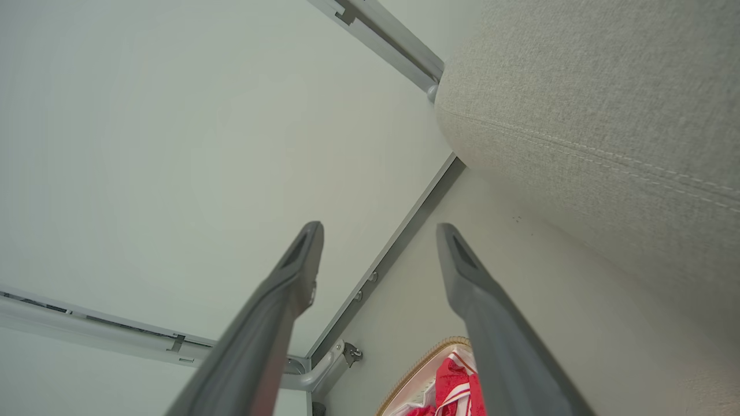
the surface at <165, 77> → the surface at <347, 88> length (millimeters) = 376
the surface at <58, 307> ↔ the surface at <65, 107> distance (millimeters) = 548
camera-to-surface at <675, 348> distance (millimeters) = 327
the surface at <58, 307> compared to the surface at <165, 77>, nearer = surface at <165, 77>
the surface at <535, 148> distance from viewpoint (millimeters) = 247
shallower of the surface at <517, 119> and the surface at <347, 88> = surface at <517, 119>
